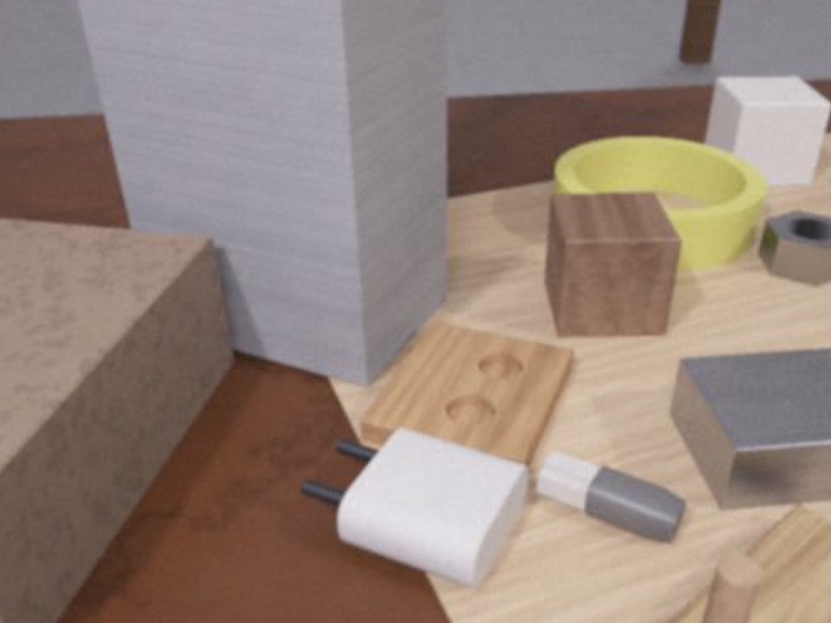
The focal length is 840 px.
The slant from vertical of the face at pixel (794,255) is 0°.
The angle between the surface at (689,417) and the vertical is 0°.
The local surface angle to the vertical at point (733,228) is 0°.
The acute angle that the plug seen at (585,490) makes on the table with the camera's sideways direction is 33°.
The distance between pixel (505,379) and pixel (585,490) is 6 cm.
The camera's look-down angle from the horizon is 32°.
